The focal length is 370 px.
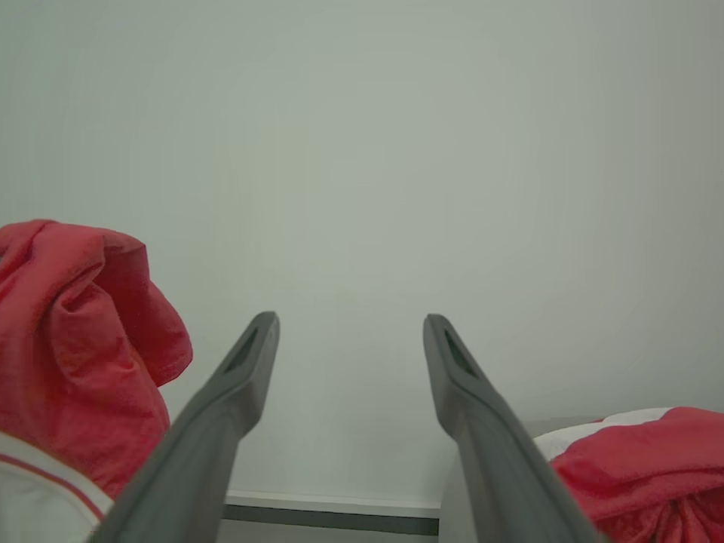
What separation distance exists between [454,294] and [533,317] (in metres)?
0.130

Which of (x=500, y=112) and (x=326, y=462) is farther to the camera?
(x=326, y=462)

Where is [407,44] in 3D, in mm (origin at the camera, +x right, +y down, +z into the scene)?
(62, -312, 533)

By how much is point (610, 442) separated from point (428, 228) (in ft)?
1.210

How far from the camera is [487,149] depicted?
0.552 m

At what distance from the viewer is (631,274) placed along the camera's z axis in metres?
0.556

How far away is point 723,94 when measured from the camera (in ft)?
1.646

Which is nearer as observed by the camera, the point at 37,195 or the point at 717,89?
the point at 717,89

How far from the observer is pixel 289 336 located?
631 millimetres

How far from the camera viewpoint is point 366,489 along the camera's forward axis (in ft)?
2.200

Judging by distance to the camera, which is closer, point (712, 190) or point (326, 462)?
point (712, 190)

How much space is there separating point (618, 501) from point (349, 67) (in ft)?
1.907

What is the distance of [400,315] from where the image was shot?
60.8 cm

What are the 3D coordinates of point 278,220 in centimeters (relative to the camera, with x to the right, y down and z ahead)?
(-13.5, -8.1, 59.9)

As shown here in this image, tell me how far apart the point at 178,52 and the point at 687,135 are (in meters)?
0.735

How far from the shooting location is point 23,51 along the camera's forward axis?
58.3 cm

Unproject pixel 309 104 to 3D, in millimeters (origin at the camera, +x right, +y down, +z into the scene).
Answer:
(-78, -244, 561)

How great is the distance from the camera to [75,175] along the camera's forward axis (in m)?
0.615

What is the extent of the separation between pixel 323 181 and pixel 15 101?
53.2cm

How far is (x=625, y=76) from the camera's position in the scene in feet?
1.690

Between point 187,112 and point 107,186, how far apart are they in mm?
189
